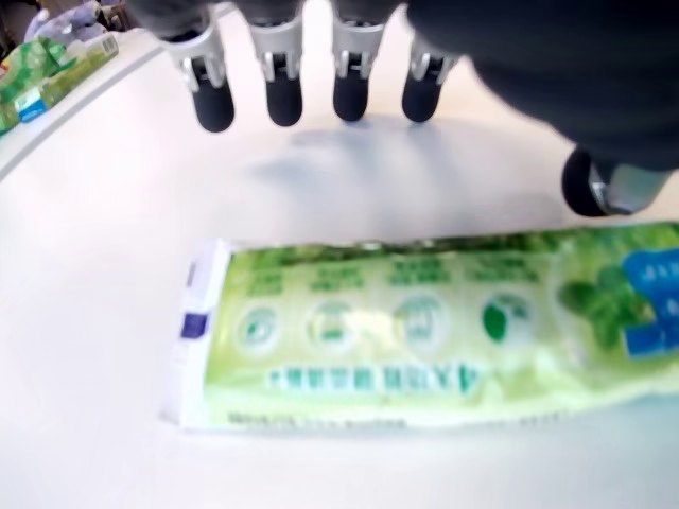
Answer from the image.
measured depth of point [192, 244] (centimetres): 11.6
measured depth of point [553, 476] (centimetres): 6.0
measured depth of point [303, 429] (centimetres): 7.2
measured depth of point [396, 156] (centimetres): 12.6
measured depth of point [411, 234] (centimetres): 10.3
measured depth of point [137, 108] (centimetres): 21.4
